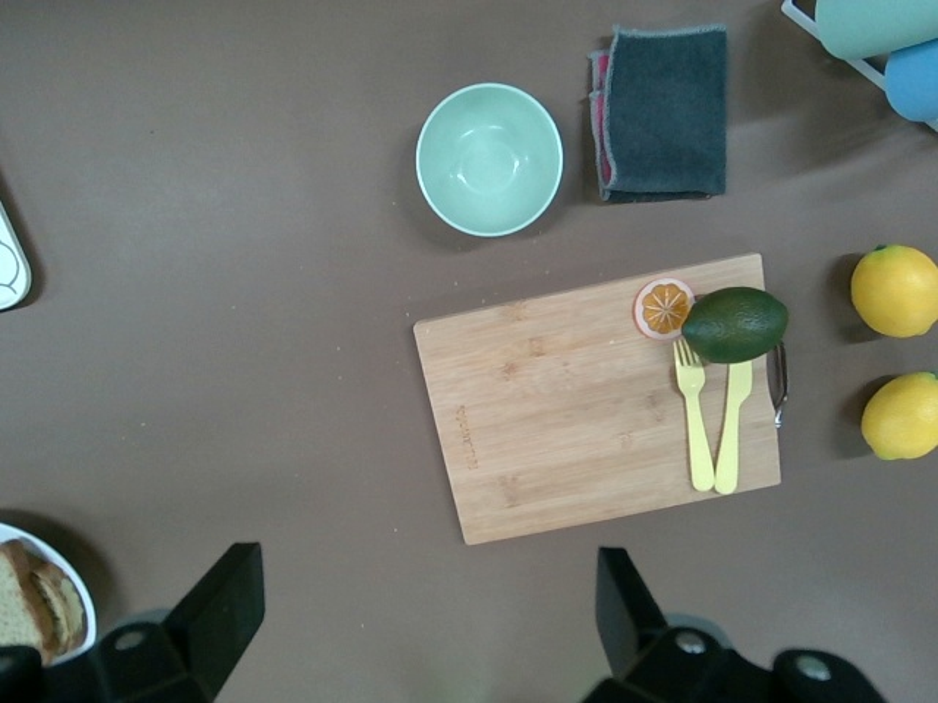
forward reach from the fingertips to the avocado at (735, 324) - 32 centimeters
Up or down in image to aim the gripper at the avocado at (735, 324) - Up
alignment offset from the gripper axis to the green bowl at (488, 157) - Right by 3 centimeters; up by 19 centimeters
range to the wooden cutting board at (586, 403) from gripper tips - 41 centimeters
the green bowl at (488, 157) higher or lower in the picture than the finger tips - Higher
